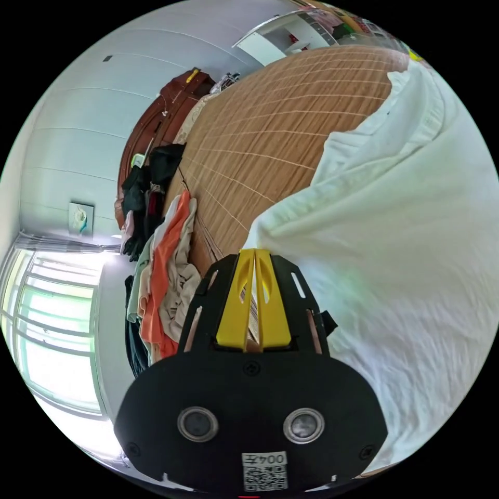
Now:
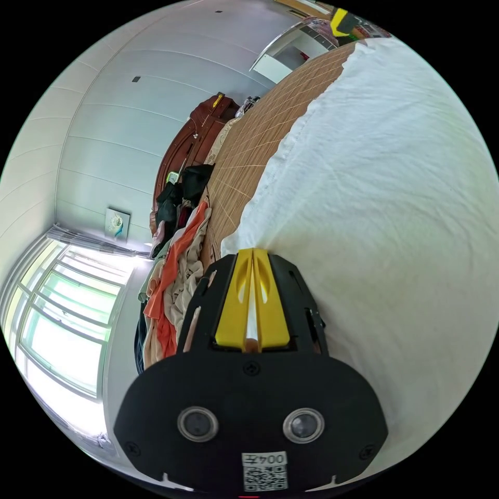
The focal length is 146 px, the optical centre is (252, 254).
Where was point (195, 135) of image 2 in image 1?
[164, 113]
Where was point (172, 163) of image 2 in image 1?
[137, 145]
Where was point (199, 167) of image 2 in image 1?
[169, 147]
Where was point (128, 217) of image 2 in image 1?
[92, 209]
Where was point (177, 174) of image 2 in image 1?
[143, 156]
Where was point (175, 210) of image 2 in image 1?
[143, 197]
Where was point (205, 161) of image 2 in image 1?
[175, 141]
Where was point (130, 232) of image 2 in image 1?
[95, 225]
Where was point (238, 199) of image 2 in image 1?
[248, 198]
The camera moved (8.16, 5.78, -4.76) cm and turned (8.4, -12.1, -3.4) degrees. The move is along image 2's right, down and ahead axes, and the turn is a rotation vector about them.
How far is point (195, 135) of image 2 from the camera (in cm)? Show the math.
Same point in image 1: (164, 113)
Lens distortion: too large to triangulate
Estimated depth: about 137.0 cm
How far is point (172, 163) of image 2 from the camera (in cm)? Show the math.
Same point in image 1: (137, 145)
Lens distortion: too large to triangulate
Estimated depth: about 151.4 cm
